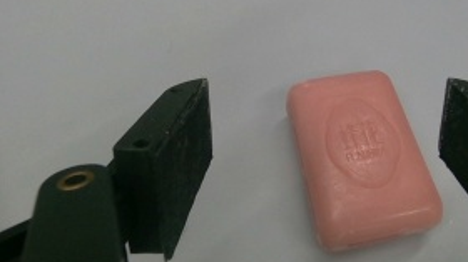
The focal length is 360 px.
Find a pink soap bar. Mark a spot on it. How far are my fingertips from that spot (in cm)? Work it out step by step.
Where the fingertips would meet: at (318, 106), depth: about 11.4 cm
Pink soap bar: at (375, 199), depth: about 14.7 cm
Forward = object depth - fingertip depth = 14.7 - 11.4 = 3.3 cm
Right of the fingertips: about 2.6 cm
Down from the fingertips: about 4.0 cm
Total distance = sqrt(forward^2 + right^2 + down^2) = sqrt(3.3^2 + 2.6^2 + 4.0^2) = 5.8 cm
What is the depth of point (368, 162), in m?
0.15
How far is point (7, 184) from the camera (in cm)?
17.3
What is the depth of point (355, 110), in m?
0.17
